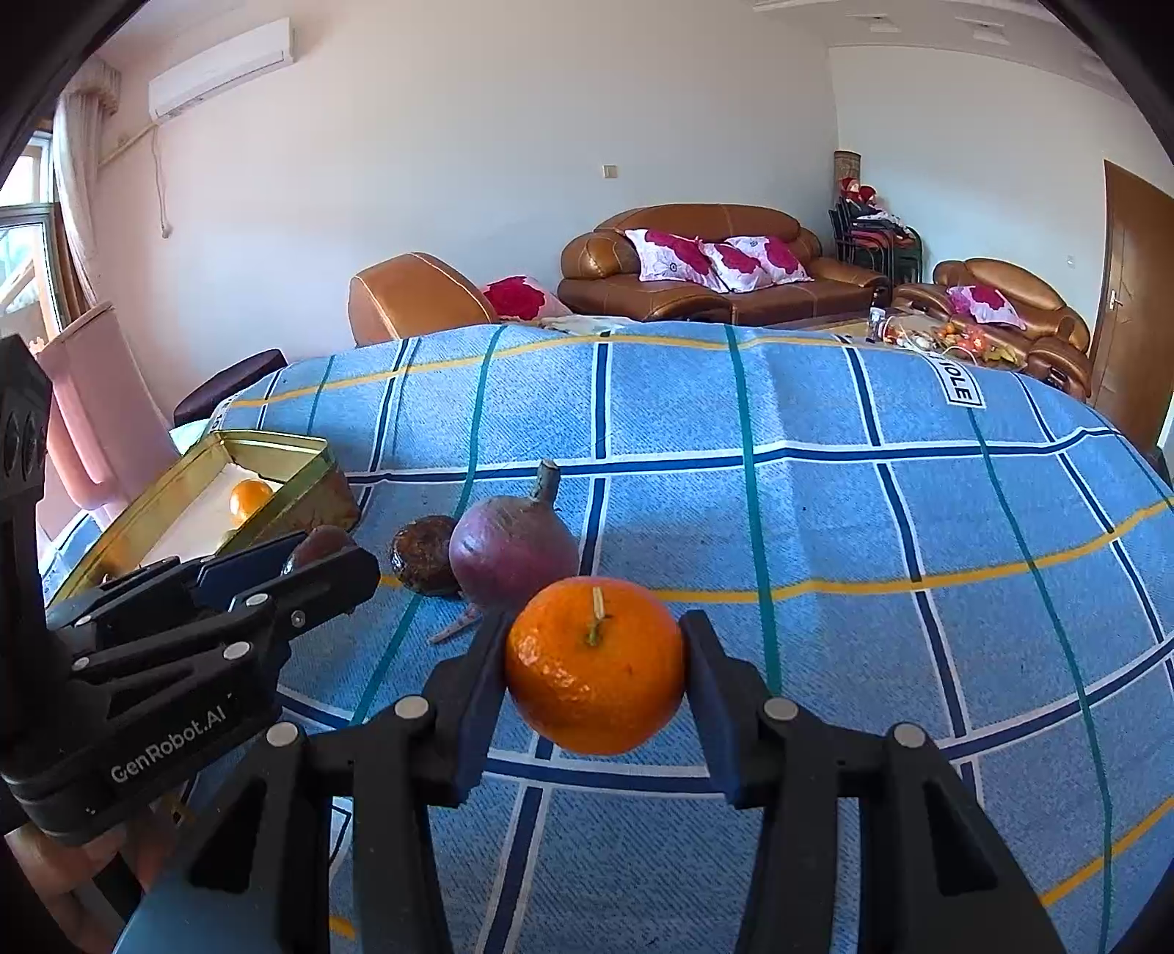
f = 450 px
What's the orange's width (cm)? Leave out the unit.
4.1

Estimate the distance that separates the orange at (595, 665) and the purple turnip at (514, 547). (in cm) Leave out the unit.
8.4

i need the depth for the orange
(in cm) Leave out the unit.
9.1

